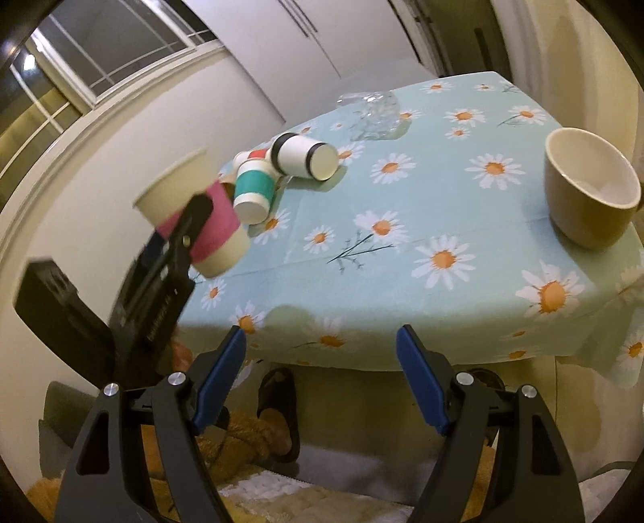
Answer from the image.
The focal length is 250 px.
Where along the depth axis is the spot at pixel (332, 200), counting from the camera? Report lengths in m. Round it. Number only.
0.31

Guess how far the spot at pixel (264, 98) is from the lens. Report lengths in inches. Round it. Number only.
55

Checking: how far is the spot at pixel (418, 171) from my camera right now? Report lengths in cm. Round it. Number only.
26

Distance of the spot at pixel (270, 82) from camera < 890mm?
Nope.

